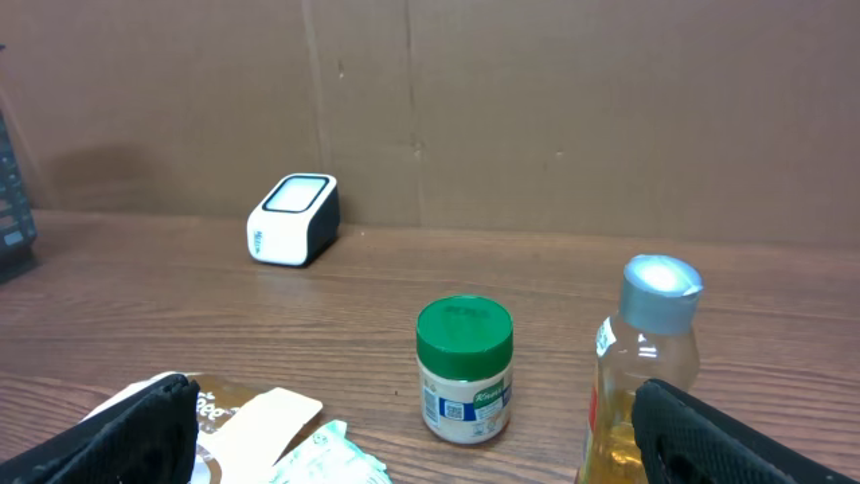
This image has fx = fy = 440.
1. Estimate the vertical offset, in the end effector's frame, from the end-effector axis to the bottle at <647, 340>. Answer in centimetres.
down 4.7 centimetres
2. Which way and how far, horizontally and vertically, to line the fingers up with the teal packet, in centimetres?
left 6.2 centimetres and down 16.5 centimetres
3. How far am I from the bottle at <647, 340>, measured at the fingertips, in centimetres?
about 13.5 centimetres
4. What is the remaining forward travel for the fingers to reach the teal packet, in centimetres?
about 11.7 centimetres
